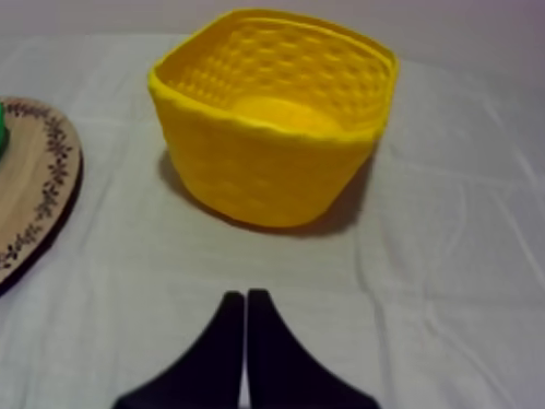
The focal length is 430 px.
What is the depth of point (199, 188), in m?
0.332
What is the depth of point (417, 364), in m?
0.270
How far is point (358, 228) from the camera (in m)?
0.357
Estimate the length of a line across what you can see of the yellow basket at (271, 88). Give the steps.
Real size ≈ 16.2 cm
Edges: (149, 87), (375, 144)
Size in pixels = √((375 - 149)² + (144 - 87)²) = 233 px
